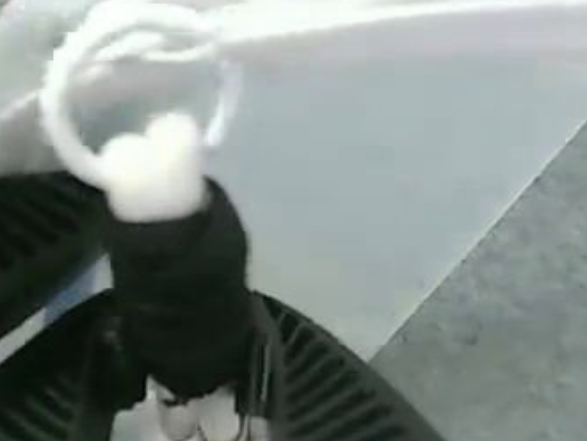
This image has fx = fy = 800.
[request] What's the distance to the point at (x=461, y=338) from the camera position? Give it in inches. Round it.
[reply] 14 in
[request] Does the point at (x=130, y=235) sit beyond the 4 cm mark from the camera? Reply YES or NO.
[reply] YES
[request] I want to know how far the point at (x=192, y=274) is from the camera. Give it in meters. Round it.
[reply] 0.10 m
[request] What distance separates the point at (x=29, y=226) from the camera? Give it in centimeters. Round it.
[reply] 12 cm
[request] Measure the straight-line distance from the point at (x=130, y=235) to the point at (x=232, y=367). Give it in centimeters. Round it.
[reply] 3 cm
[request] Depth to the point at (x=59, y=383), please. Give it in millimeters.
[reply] 104 mm
